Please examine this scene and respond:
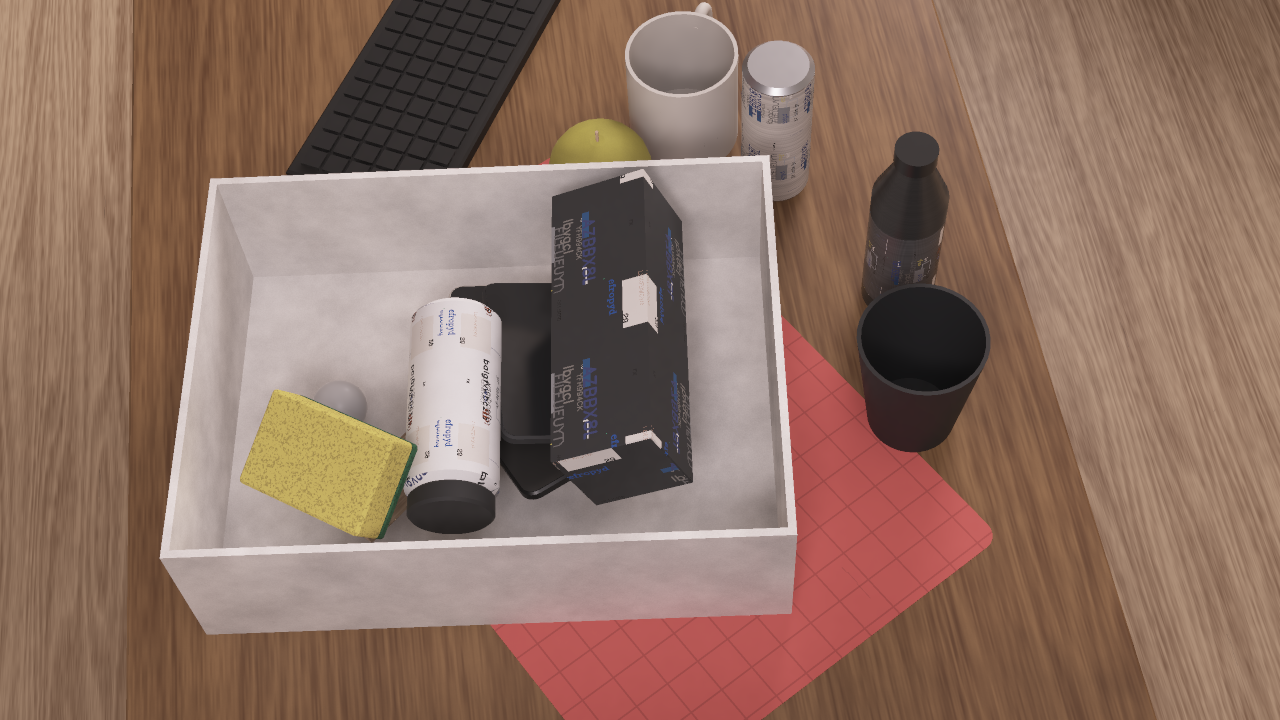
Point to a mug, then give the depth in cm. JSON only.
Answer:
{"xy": [683, 68], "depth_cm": 144.6}

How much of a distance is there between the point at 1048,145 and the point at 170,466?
4.313ft

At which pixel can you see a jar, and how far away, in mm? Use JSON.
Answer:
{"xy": [454, 416], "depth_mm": 1187}

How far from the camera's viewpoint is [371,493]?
1.16 meters

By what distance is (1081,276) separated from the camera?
7.026 feet

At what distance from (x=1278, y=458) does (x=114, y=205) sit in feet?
4.67

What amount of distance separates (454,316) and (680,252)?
0.17 metres

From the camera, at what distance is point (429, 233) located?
4.406 feet

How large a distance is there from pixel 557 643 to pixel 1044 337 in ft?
3.44

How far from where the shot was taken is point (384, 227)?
133.5 cm

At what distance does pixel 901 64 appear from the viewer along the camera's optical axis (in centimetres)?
147.7

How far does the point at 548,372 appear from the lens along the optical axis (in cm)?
126.2

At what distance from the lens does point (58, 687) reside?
75.55 inches

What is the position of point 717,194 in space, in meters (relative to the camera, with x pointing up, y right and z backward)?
(0.120, 0.056, -1.309)

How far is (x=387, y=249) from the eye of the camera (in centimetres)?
135.9

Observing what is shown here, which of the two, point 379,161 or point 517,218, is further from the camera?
point 379,161

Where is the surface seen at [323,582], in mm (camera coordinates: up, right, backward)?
(-144, -205, -1166)

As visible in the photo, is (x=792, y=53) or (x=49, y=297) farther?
(x=49, y=297)

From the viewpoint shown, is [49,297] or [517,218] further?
[49,297]
